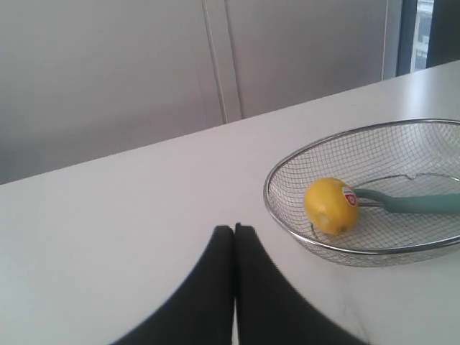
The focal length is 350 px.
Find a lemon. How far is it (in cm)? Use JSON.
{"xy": [331, 201], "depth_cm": 37.8}
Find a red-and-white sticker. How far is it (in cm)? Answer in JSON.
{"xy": [348, 194], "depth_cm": 38.5}
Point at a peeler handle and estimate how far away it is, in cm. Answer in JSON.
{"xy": [443, 204], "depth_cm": 39.6}
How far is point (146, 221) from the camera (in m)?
0.489
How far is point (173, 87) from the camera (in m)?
0.892
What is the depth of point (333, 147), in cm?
48.2
